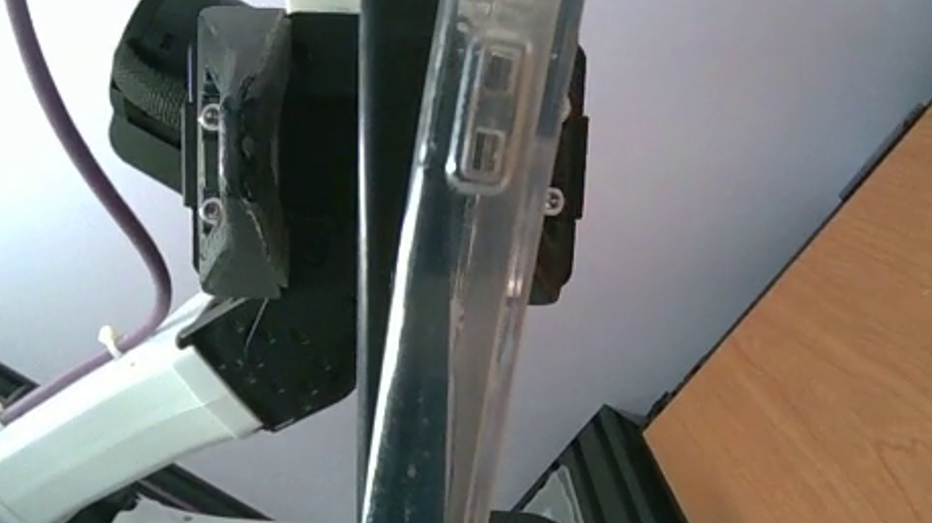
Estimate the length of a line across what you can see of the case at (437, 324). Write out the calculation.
True size ≈ 1.2 cm
Edges: (389, 316), (519, 338)
Size in the image = √((519 - 389)² + (338 - 316)²) = 132 px
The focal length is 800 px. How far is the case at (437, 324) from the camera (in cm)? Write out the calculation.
Distance from the camera = focal length · true size / size in the image = 800 · 1.2 / 132 = 7.3 cm
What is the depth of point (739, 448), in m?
0.517
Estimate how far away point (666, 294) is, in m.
0.676
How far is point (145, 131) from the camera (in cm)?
28.3
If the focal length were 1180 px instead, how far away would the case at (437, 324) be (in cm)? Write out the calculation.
Distance from the camera = focal length · true size / size in the image = 1180 · 1.2 / 132 = 10.7 cm
